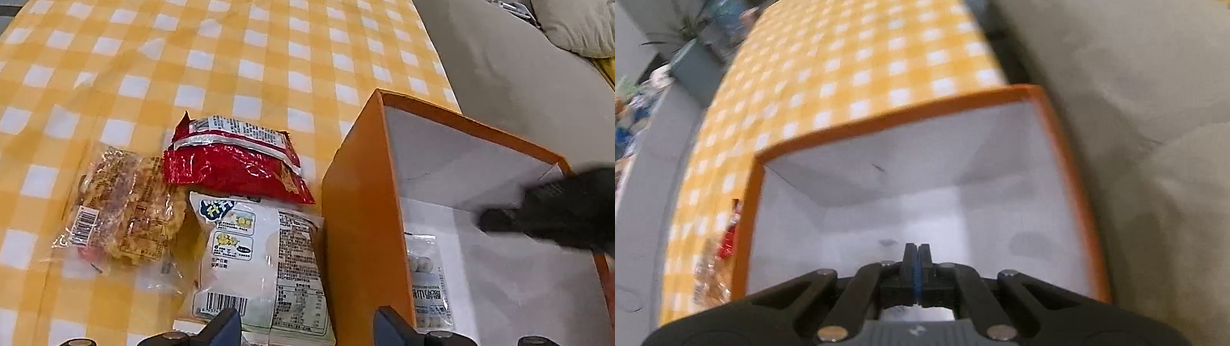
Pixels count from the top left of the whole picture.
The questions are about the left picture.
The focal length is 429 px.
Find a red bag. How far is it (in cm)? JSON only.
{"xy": [235, 163], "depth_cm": 32.4}
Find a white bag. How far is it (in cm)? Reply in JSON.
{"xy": [259, 267], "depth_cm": 27.3}
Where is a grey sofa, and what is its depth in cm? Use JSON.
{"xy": [506, 61], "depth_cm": 76.3}
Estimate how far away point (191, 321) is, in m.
0.263
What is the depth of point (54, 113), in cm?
33.2
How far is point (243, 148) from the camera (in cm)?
33.5
